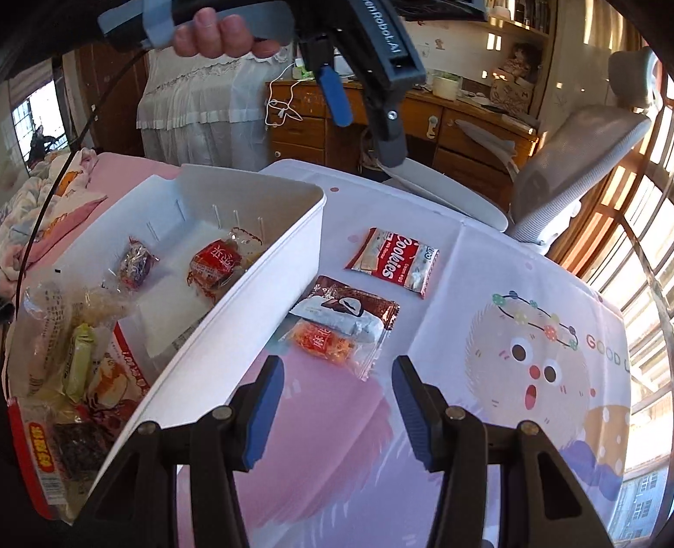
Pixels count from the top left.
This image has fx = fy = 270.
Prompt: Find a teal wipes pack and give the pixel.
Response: I can't spot any teal wipes pack.

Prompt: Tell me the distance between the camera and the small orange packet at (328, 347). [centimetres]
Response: 19.3 centimetres

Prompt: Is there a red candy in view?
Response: yes

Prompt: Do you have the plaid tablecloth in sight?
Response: no

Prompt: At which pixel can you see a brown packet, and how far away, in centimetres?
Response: (349, 314), 21.1 centimetres

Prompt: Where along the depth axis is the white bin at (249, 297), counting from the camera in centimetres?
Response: 15.2 centimetres

